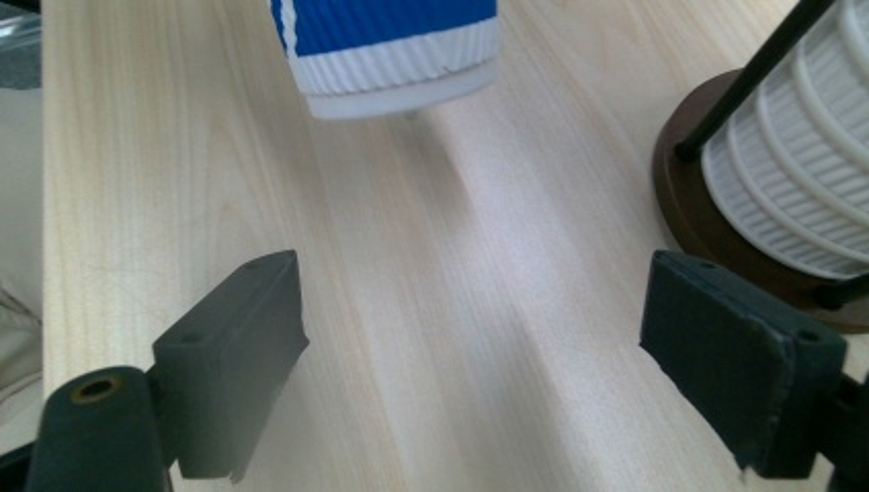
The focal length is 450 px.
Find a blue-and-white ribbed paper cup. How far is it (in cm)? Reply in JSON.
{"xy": [384, 56], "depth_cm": 9.6}
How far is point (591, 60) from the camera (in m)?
0.197
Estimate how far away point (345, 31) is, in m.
0.095
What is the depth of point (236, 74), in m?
0.197
